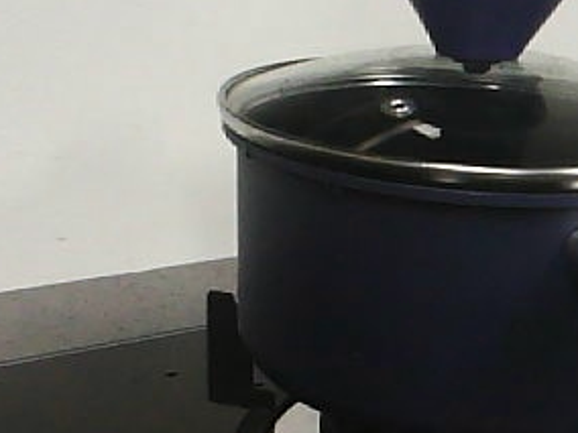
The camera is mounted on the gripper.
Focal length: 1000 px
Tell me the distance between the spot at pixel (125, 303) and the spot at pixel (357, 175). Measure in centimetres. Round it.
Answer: About 30 centimetres.
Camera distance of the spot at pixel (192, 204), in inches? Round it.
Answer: It's roughly 24 inches from the lens.
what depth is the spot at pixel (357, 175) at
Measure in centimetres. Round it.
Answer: 28 centimetres from the camera.
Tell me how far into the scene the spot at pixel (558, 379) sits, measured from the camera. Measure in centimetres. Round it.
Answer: The spot at pixel (558, 379) sits about 28 centimetres away.
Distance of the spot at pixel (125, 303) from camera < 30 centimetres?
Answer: no
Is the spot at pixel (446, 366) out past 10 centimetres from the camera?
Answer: yes
